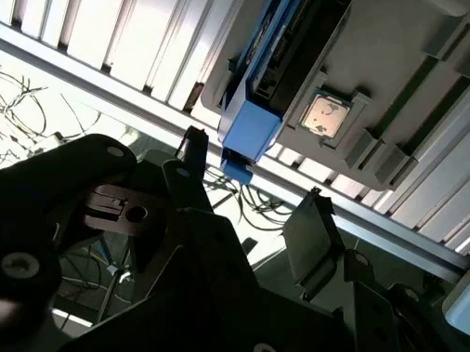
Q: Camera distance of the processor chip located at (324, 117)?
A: 0.322 m
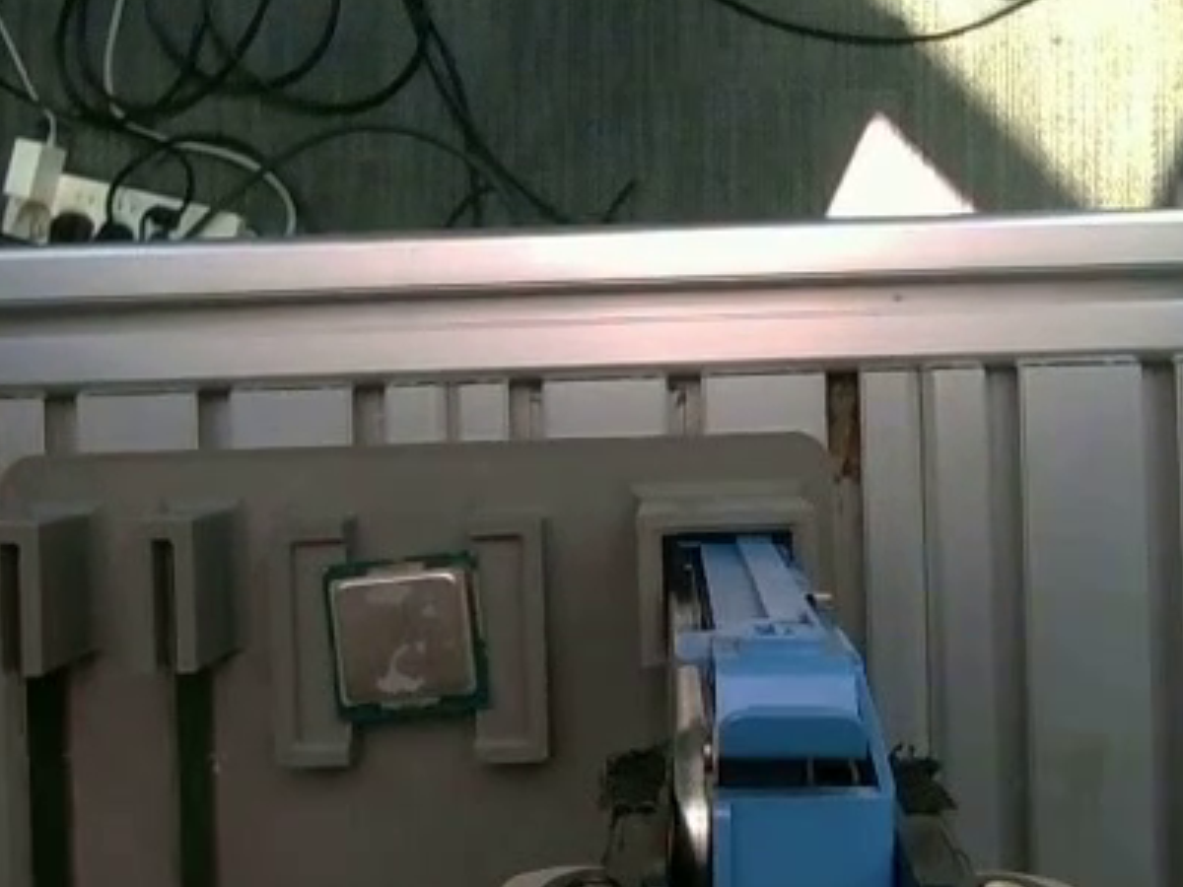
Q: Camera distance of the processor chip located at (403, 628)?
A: 0.275 m
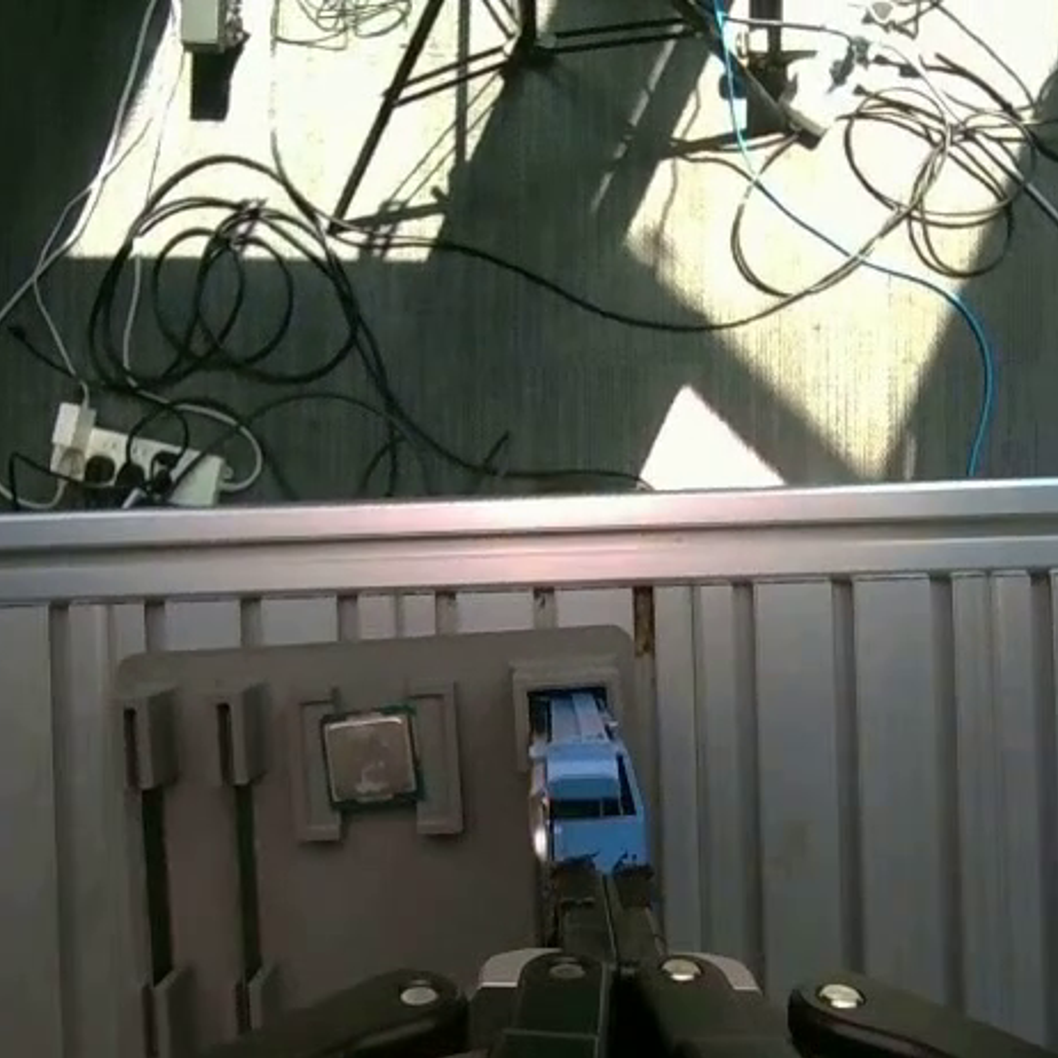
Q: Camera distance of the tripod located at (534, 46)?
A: 1.199 m
